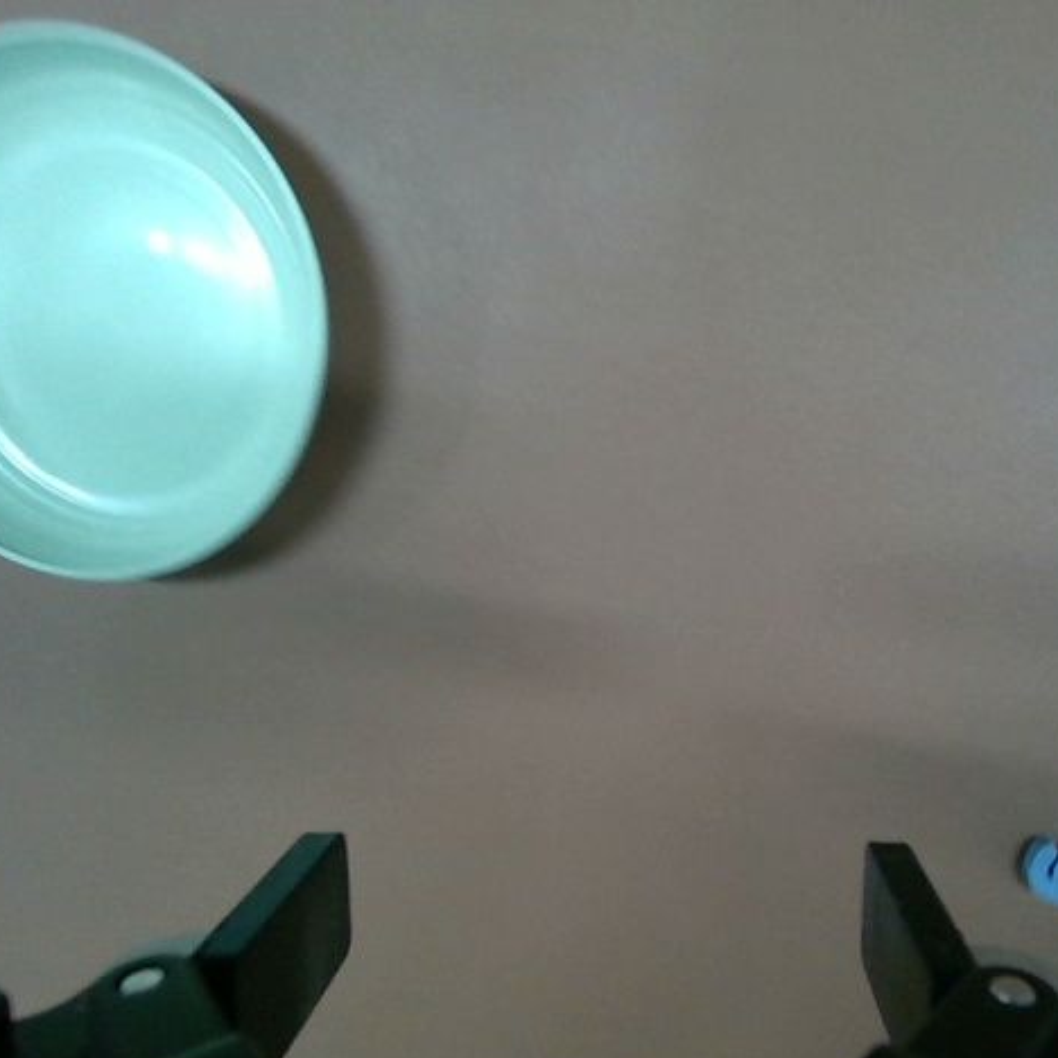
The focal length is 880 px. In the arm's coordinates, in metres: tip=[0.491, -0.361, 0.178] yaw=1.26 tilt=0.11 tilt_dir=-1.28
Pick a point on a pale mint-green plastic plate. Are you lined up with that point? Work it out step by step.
Pale mint-green plastic plate: at (129, 326)
Where the gripper would land: (679, 638)
Error right in the picture ≈ -0.215 m
Error up in the picture ≈ 0.126 m
Picture right, in the arm's axes = (cos(yaw), sin(yaw)) = (cos(1.26), sin(1.26)) = (0.306, 0.952)
Picture up, in the arm's axes = (-sin(yaw), cos(yaw)) = (-0.952, 0.306)
Move = error right * picture right + error up * picture up = -0.215 * (0.306, 0.952) + 0.126 * (-0.952, 0.306) = (-0.186, -0.166) m
New position = tip + move = (0.491, -0.361) + (-0.186, -0.166) = (0.305, -0.527) m
Length of the move = sqrt((-0.186)^2 + (-0.166)^2) = 0.249 m
Lined up (within 0.02 m)? 0.249 >= 0.02, so no
